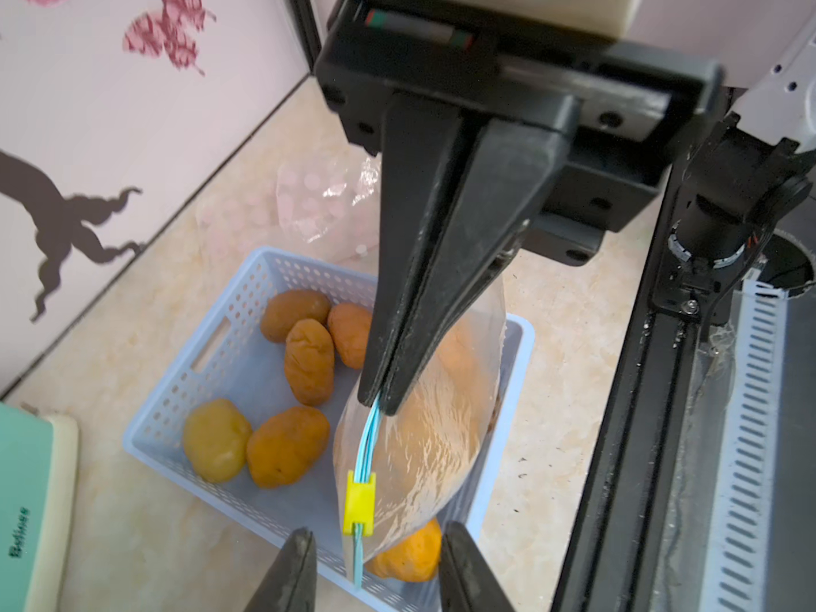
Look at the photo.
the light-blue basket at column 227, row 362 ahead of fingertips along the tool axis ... 34.0 cm.
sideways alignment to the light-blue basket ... Left 17.6 cm.
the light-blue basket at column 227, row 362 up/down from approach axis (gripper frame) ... Down 15.6 cm.
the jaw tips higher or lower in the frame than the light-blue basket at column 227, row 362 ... Lower.
